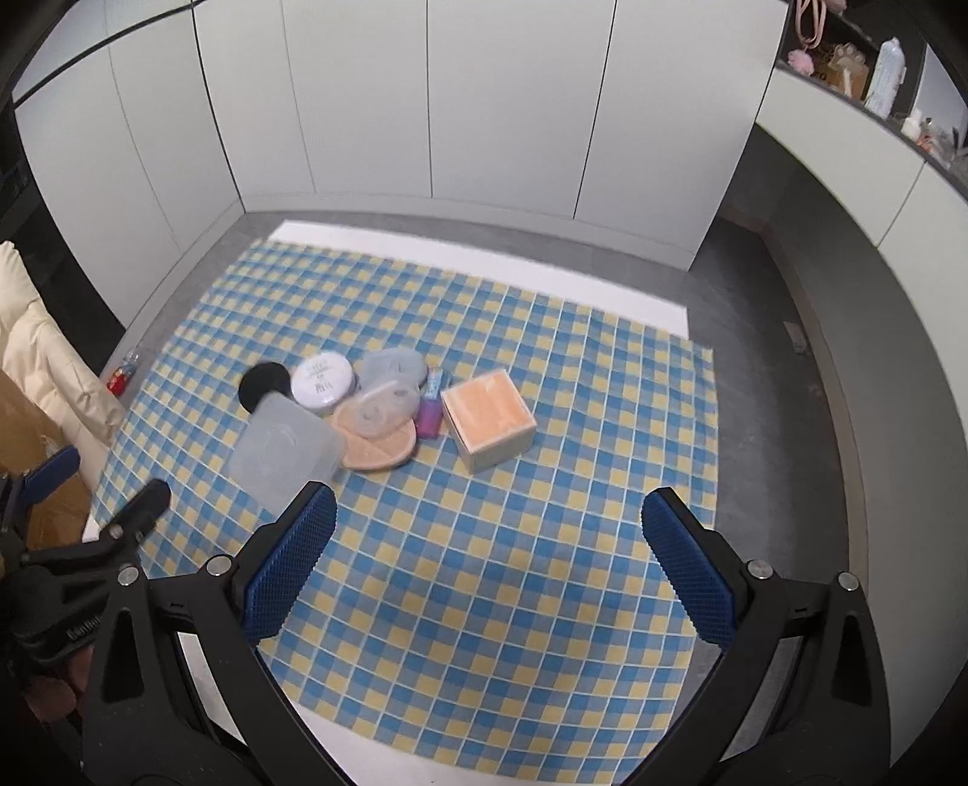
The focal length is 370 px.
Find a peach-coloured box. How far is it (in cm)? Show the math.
Position in the image: (492, 424)
Edge pixels: (473, 378), (506, 459)
Size in pixels = sqrt((506 - 473)**2 + (459 - 378)**2) = 87 px
Real size ~ 6.2 cm
Depth = focal length * real size / size in pixels = 370 * 6.2 / 87 = 26.4 cm
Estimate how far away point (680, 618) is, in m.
0.209
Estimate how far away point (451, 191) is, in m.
1.098
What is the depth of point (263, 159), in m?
1.037
